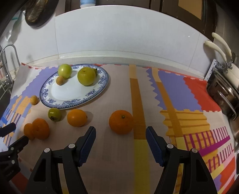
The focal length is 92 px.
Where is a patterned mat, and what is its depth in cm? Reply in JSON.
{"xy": [171, 89], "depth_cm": 26.5}
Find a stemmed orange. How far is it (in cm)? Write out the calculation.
Position in the image: (121, 122)
Endpoints: (108, 122), (133, 122)
Apparent span = 133 − 108 = 25 px
Real span ≈ 4.0 cm
Depth = focal length × real span / apparent span = 92 × 4.0 / 25 = 14.7 cm
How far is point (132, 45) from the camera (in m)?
0.283
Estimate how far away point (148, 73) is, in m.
0.313
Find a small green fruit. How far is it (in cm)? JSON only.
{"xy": [54, 114], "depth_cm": 14.4}
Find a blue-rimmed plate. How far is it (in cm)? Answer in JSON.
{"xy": [49, 101], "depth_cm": 17.7}
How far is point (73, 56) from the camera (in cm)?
30.4
